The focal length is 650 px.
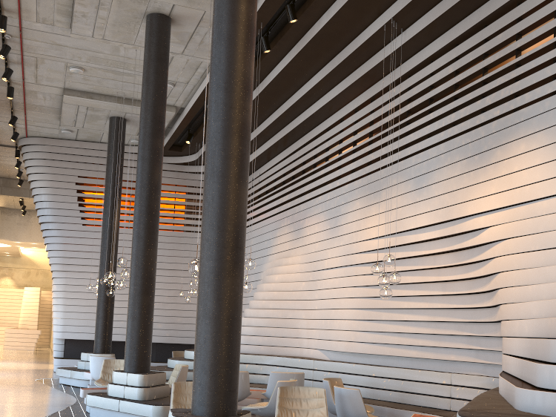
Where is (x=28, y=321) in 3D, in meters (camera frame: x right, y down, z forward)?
(-11.82, 5.36, 30.75)

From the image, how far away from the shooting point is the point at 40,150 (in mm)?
17426

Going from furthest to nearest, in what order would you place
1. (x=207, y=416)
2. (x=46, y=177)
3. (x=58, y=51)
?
(x=46, y=177), (x=58, y=51), (x=207, y=416)

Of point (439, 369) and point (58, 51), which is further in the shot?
point (58, 51)

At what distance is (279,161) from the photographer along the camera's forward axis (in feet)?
49.7

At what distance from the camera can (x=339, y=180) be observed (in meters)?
11.5

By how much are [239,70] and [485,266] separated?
3998mm

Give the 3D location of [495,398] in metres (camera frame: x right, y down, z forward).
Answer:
(1.87, 1.62, 5.45)

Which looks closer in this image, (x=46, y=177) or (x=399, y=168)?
(x=399, y=168)

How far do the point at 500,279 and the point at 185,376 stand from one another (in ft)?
17.9

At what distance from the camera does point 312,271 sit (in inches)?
484

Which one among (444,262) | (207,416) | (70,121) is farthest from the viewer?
(70,121)

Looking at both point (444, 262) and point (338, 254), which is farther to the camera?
point (338, 254)

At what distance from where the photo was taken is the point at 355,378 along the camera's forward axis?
34.0 ft

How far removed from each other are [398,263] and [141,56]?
5967mm

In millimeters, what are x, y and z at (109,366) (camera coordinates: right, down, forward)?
(-2943, 2757, 11228)

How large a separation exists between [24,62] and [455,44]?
801 centimetres

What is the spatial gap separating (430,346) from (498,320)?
92.3 inches

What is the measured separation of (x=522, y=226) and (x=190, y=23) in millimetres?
5998

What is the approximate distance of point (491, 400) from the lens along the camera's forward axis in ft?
17.2

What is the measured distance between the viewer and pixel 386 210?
9.83m

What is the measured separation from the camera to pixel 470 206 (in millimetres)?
7885

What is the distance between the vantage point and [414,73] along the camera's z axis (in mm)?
9811
